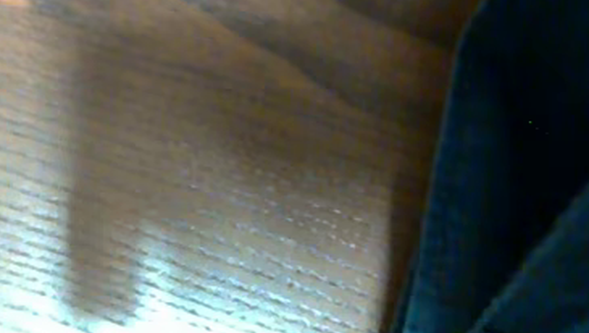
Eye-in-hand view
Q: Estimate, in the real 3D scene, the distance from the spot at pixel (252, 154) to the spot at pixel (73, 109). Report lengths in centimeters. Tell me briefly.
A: Around 4.6 cm, point to point.
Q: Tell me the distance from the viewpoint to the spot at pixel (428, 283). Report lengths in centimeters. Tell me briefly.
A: Roughly 13.1 cm from the viewpoint.
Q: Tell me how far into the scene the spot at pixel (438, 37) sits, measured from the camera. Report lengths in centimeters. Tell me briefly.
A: Roughly 12.9 cm from the viewpoint.
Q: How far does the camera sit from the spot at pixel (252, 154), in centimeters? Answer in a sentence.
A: The spot at pixel (252, 154) sits about 12.8 cm away.
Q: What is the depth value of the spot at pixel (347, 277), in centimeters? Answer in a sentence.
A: The spot at pixel (347, 277) sits about 13.3 cm away.
